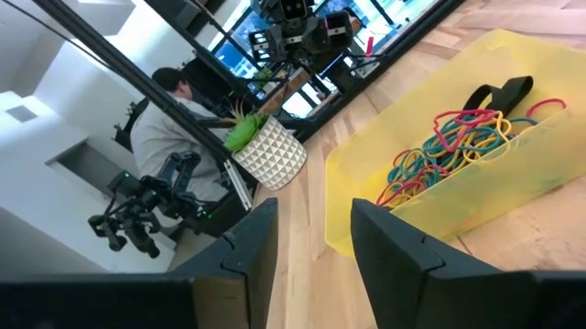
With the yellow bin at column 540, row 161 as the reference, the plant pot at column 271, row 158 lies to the left in the picture.
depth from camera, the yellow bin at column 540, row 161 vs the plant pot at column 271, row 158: closer
